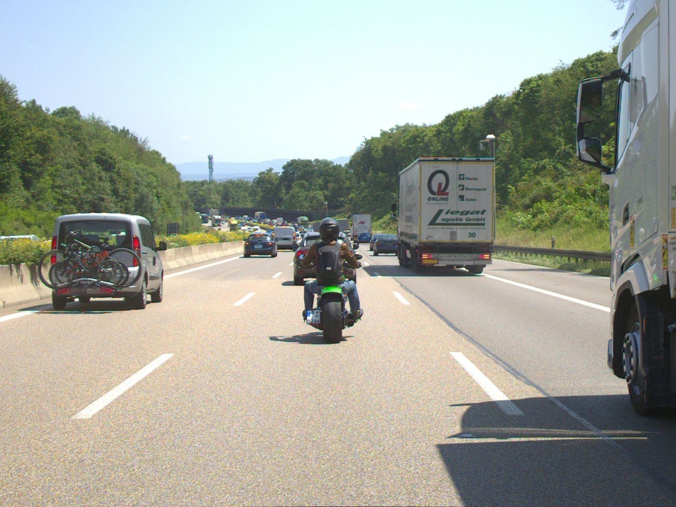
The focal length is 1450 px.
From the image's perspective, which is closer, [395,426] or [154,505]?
[154,505]

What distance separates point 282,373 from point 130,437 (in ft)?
14.9

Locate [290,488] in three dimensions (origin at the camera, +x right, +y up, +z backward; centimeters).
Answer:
(-28, -135, -837)

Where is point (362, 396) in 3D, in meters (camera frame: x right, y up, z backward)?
(0.21, -1.26, -12.82)

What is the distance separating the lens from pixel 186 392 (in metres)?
13.1

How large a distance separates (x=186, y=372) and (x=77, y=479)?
631cm

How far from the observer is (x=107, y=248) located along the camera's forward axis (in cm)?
2634

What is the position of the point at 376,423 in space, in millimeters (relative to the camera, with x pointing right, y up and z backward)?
(298, -1292, -11112)

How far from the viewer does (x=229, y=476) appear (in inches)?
341

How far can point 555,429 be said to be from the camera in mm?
10781

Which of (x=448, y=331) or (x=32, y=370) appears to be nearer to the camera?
(x=32, y=370)

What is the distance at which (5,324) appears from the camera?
22322 millimetres

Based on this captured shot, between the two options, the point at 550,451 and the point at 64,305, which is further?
the point at 64,305

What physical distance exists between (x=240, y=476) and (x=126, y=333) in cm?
1179

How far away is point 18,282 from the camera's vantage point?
2907cm

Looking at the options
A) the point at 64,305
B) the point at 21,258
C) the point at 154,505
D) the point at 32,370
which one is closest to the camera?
the point at 154,505

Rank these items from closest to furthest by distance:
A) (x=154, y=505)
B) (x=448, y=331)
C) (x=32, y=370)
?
(x=154, y=505)
(x=32, y=370)
(x=448, y=331)

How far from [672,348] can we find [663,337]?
0.42m

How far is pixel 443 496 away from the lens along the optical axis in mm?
8089

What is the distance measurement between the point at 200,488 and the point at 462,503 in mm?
1556

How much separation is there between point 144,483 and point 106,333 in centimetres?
1190

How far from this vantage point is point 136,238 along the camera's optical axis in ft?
87.3

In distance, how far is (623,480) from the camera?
860 cm
